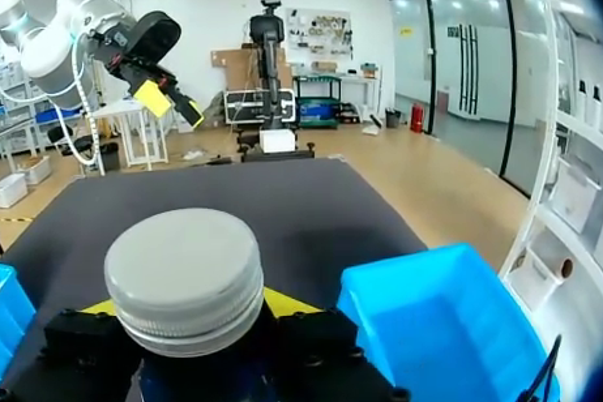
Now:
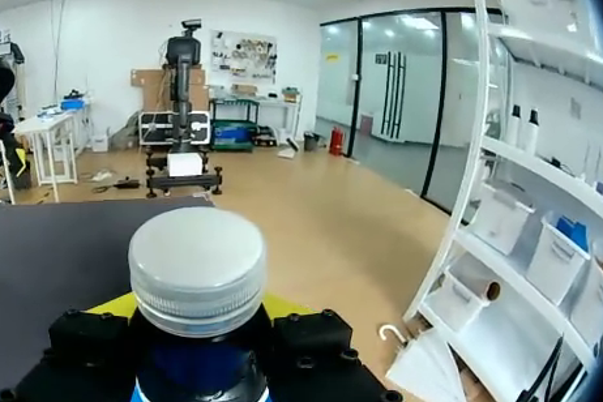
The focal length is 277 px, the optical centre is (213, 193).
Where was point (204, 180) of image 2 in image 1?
[298, 156]
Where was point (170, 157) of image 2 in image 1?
[262, 134]
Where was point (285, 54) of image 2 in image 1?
[359, 29]
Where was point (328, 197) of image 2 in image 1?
[414, 174]
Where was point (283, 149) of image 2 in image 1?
[367, 126]
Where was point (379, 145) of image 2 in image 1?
[457, 122]
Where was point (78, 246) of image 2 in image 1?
[239, 204]
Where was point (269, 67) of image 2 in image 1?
[346, 43]
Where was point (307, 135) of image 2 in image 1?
[388, 111]
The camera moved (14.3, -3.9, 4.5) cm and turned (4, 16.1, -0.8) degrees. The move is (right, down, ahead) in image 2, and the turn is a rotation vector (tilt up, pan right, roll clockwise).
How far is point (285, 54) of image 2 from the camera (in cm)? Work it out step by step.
In image 1: (359, 29)
Lens distortion: too large to triangulate
Depth: about 417.8 cm
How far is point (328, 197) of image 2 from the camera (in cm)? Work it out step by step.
In image 1: (414, 174)
Lens distortion: too large to triangulate
Depth: about 256.1 cm
